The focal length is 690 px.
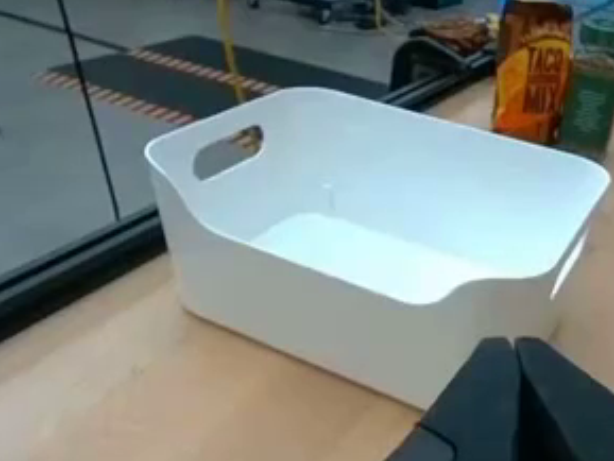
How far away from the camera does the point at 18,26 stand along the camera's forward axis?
4167 mm

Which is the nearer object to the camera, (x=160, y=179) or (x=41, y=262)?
(x=160, y=179)

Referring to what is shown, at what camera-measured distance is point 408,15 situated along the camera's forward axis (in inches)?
188.97

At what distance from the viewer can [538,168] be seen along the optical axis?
13.95 inches

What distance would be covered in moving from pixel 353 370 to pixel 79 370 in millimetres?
119

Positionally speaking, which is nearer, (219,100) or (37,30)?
(219,100)

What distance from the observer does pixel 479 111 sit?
640 mm

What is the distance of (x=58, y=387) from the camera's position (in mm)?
313

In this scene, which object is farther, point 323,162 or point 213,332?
point 323,162

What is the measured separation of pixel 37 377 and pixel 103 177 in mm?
2330

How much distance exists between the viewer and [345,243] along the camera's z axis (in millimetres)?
413

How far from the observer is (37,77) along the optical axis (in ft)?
11.338

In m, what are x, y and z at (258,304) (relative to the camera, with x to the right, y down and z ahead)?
(-0.021, 0.034, 0.320)

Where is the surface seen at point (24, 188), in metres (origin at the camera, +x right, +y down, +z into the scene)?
(-0.904, -0.135, 2.481)

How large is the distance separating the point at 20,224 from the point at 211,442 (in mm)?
2142

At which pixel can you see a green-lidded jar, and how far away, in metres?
(591, 81), 0.522 metres

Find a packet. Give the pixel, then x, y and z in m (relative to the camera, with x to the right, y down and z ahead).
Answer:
(534, 64), at (0.178, -0.131, 0.523)

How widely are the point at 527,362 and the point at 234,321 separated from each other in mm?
257

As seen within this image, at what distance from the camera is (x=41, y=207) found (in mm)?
2363
